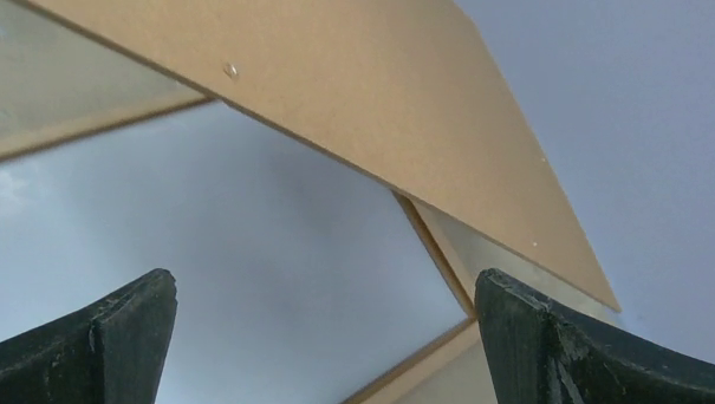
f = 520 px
Depth to the spot at column 228, row 222, please. It's 45.2 cm away.
Can you tell how much farther the camera is from the spot at column 179, row 396 than from the spot at column 93, row 359? Estimated 28.8 cm.
Is the gap between the camera and the spot at column 274, row 19 smaller than 40 cm? Reply YES or NO. YES
Find the depth of the spot at column 361, row 285. Maybe 48.4 cm.
Which one is more in the foreground, the spot at column 333, row 197 or the spot at column 36, row 246? The spot at column 36, row 246 is nearer the lens.
